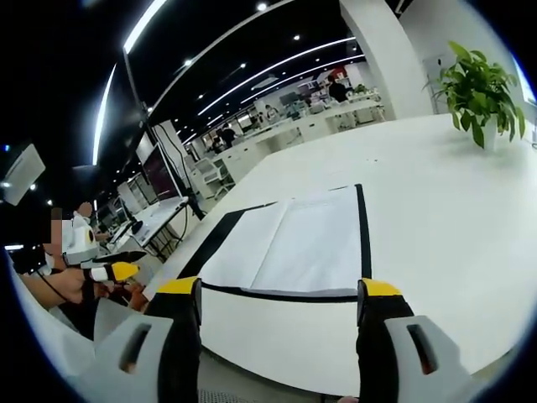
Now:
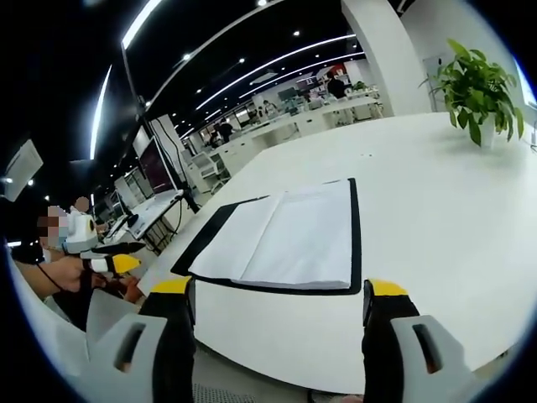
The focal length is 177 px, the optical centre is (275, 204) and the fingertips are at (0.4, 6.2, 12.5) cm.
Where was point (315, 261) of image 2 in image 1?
[326, 269]
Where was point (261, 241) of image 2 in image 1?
[270, 249]
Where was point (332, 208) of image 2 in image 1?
[340, 215]
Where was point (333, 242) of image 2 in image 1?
[342, 250]
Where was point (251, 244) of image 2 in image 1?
[260, 252]
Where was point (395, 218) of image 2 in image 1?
[402, 224]
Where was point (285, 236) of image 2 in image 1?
[295, 244]
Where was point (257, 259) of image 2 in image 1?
[266, 267]
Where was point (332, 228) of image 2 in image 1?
[341, 236]
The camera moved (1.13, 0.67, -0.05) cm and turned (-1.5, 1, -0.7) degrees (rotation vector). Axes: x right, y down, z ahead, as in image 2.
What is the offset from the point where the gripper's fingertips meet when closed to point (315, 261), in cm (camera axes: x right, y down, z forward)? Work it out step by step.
Match in image 1: (326, 269)
Lens distortion: small
With the camera's turn undone = (326, 269) rotated by (1.5, -1, 0.7) degrees = (321, 264)
Shift in x = 321 − 315 = 6 px, too small to triangulate
Depth ≈ 26.1 cm
Right of the camera ≈ 6.3 cm
Down from the camera ≈ 8.8 cm
Offset = (right, down, depth) − fingertips = (6.3, 8.8, 26.1) − (0.4, 6.2, 12.5) = (5.9, 2.6, 13.6) cm
Between the fingers? no
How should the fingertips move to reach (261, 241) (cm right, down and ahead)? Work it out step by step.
Match in image 1: (270, 249)
Lens distortion: small
With the camera's turn undone = (270, 249) rotated by (1.5, -1, 0.7) degrees = (266, 244)
Shift in x = 266 − 261 = 5 px, too small to triangulate
Depth ≈ 36.9 cm
Right of the camera = (x − centre x) × depth / focal length = (261 − 275) × 36.9 / 177 = -2.9 cm
Down from the camera = (y − centre y) × depth / focal length = (241 − 204) × 36.9 / 177 = 7.7 cm
Offset = (right, down, depth) − fingertips = (-2.9, 7.7, 36.9) − (0.4, 6.2, 12.5) = (-3.3, 1.5, 24.4) cm
Between the fingers? no
